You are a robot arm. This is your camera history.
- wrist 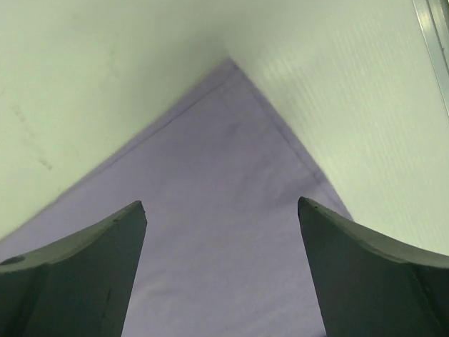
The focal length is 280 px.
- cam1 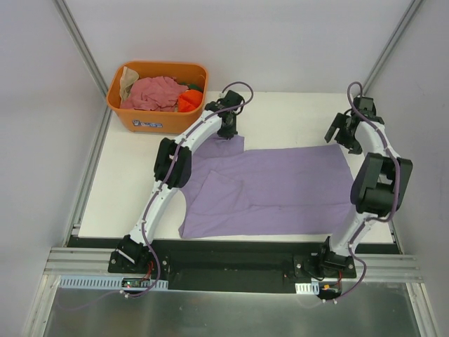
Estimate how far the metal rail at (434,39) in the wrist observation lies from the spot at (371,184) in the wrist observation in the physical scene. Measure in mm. 108mm
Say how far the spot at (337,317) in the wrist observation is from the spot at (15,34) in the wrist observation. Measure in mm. 269mm
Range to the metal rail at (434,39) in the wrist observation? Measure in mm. 188mm
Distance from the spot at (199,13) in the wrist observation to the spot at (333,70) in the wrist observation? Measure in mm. 102mm
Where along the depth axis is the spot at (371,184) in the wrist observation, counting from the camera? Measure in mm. 222mm
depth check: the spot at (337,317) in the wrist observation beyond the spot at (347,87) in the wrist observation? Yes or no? no
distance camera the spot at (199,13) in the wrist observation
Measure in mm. 192mm
